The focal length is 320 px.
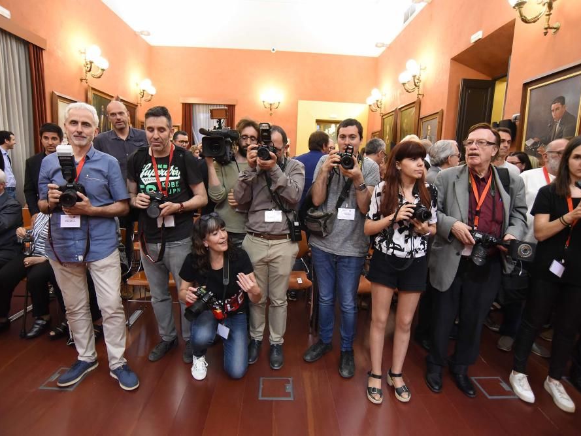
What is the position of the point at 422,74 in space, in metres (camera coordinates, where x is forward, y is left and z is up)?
(6.65, -2.78, 3.01)

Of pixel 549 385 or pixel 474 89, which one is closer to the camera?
pixel 549 385

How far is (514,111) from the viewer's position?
13.2 feet

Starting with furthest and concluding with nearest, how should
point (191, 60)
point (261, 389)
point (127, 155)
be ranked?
1. point (191, 60)
2. point (127, 155)
3. point (261, 389)

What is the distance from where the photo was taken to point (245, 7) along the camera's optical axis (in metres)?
9.10

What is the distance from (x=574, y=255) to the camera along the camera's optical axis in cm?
183

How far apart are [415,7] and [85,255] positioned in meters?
8.28

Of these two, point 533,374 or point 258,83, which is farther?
point 258,83

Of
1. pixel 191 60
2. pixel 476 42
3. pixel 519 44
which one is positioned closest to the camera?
pixel 519 44

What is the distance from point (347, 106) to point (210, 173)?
846 cm

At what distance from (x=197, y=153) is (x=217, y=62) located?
6323 millimetres

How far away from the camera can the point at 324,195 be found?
2010mm

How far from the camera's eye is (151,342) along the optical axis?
255 cm

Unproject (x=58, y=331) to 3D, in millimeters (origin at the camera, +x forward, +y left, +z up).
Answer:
(2551, 1850, -902)

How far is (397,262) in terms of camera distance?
1797 mm

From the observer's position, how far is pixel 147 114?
6.40ft

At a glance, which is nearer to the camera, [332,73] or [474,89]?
[474,89]

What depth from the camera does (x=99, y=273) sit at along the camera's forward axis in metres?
1.93

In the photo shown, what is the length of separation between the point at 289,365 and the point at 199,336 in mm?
685

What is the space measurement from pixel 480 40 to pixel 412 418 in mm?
5258

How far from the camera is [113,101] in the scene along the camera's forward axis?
112 inches

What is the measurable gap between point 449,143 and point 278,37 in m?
8.29

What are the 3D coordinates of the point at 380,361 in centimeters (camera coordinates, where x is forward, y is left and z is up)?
(195, -55, -88)
